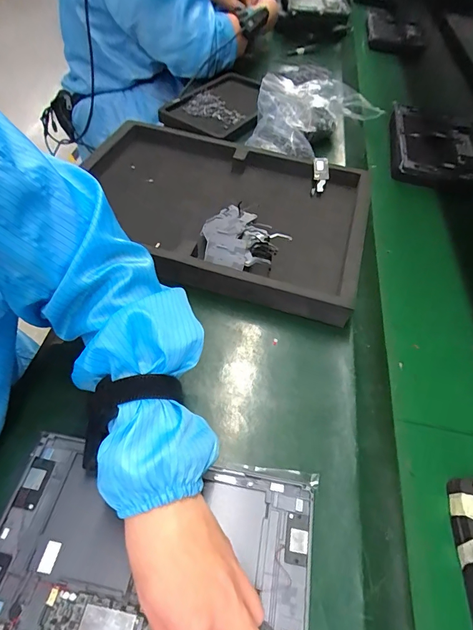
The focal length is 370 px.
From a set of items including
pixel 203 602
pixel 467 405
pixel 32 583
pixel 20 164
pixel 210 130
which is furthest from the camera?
pixel 210 130

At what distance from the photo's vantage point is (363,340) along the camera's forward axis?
439 millimetres

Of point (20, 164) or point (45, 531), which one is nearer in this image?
point (20, 164)

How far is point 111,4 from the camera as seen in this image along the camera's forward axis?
728 mm

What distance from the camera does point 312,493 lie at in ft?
1.087

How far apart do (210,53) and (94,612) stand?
0.906 m

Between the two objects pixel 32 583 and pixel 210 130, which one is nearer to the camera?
pixel 32 583

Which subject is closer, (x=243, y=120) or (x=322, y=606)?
(x=322, y=606)

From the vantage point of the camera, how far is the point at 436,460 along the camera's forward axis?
378 mm

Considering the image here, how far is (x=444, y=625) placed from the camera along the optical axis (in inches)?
11.37

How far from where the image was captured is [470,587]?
11.82 inches

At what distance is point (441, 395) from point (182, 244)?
0.357 m

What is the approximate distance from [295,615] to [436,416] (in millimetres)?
244

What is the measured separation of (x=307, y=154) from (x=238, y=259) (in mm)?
270

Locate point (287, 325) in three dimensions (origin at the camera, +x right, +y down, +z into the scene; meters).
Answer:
(0.062, 0.013, 0.452)

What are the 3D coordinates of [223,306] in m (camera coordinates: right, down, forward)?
(-0.017, -0.011, 0.460)

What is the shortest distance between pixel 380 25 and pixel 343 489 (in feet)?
4.577

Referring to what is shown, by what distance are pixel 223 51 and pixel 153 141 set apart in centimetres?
33.0

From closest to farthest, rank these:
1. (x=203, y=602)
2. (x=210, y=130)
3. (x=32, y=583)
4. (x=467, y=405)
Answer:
(x=203, y=602), (x=32, y=583), (x=467, y=405), (x=210, y=130)

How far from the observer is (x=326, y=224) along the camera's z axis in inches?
20.97

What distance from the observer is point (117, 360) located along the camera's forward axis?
0.925 feet

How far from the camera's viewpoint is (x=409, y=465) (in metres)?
0.364

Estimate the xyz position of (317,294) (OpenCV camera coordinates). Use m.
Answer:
(0.094, -0.024, 0.427)
